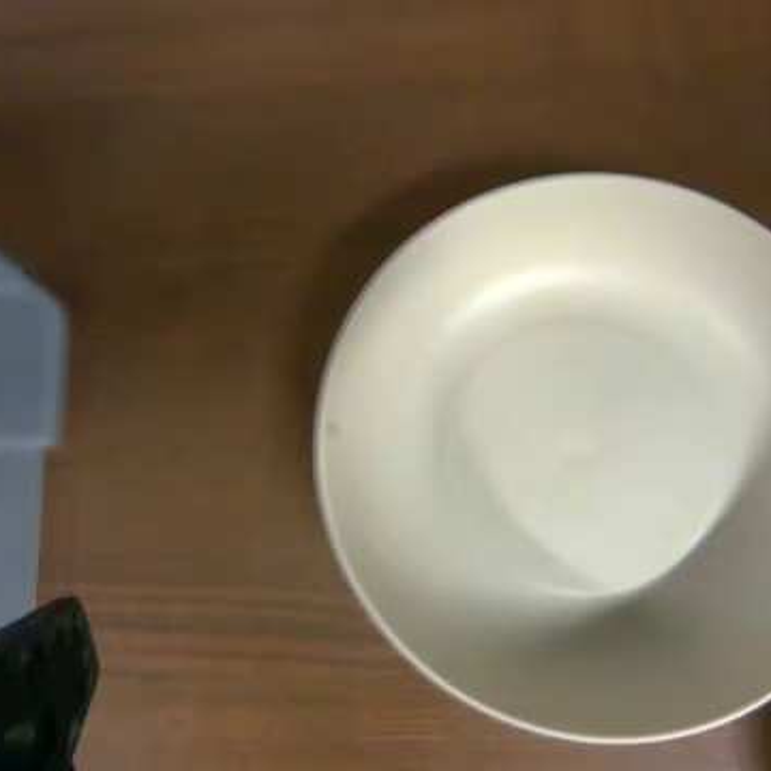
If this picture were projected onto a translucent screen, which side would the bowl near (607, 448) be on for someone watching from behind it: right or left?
Left.
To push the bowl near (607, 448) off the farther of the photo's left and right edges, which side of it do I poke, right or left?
Right.
